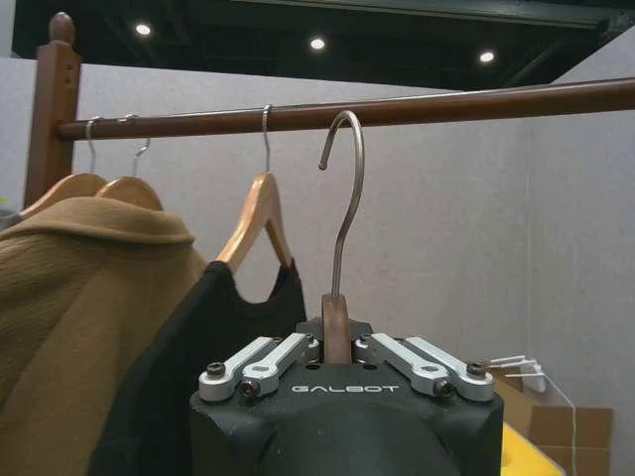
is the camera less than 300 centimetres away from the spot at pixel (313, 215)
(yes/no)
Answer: yes
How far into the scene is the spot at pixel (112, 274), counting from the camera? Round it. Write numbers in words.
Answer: thirty-five centimetres
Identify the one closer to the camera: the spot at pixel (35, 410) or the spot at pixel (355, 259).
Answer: the spot at pixel (35, 410)
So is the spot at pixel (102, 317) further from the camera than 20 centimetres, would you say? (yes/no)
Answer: yes
